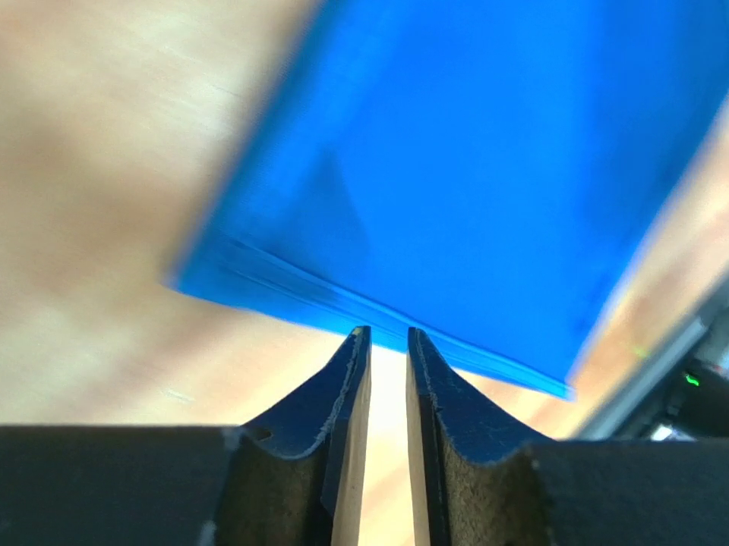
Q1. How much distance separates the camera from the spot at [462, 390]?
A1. 95 millimeters

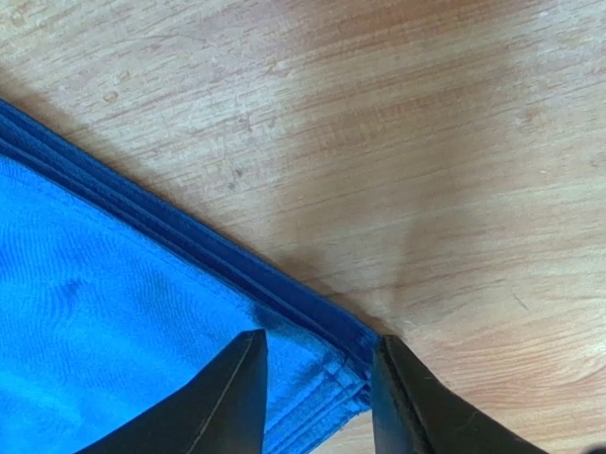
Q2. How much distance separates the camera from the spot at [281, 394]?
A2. 169 millimeters

